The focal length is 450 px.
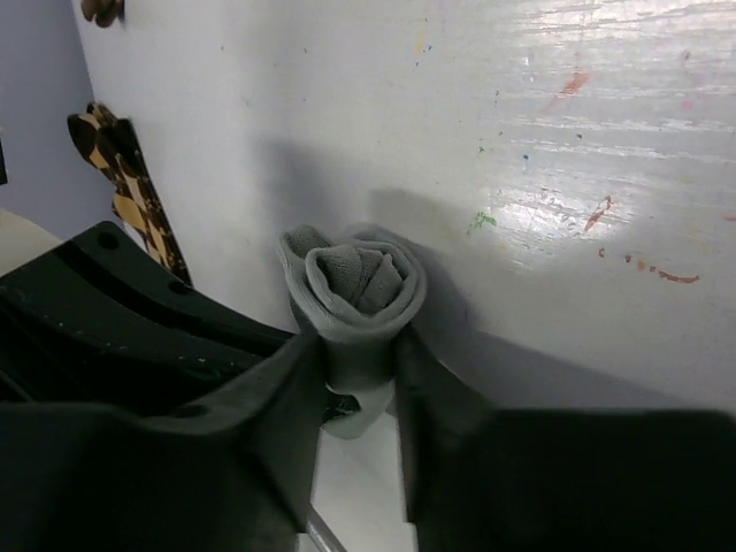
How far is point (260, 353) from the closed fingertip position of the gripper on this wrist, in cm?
4.1

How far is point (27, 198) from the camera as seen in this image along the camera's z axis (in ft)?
1.83

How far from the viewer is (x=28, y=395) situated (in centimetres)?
14.6

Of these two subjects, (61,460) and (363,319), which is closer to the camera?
(61,460)

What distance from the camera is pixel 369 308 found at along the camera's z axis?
13.1 centimetres

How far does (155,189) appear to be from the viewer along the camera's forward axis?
399mm

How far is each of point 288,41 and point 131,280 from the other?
0.355ft

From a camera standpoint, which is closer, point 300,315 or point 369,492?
point 300,315

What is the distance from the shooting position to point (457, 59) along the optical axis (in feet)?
0.37

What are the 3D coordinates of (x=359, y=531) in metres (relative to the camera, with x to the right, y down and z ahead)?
(-0.009, 0.137, 0.238)

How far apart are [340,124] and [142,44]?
0.836 ft

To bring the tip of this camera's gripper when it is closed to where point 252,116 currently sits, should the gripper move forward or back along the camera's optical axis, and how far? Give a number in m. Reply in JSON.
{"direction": "forward", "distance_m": 0.063}

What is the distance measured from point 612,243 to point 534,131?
3.0 cm

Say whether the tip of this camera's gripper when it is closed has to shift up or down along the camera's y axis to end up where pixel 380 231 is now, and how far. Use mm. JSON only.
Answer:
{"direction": "up", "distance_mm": 33}

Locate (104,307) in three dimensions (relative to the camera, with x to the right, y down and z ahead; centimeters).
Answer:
(-9.5, 1.2, 15.6)

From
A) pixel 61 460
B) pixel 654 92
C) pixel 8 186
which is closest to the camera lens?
pixel 61 460

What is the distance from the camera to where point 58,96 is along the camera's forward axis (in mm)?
543

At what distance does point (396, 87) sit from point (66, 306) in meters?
0.13

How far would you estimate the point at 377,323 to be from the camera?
125 mm

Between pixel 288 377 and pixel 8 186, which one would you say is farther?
pixel 8 186

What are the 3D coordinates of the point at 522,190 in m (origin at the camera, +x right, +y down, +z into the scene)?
(0.035, -0.020, 0.108)

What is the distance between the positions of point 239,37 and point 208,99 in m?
0.06

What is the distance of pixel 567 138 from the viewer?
9.6 cm

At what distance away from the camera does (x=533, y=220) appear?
0.353ft

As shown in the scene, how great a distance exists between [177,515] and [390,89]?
0.12 m

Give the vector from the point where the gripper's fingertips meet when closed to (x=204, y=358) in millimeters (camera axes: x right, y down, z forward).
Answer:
(-54, 10, 5)

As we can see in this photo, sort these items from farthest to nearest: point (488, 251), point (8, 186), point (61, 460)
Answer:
point (8, 186) → point (488, 251) → point (61, 460)
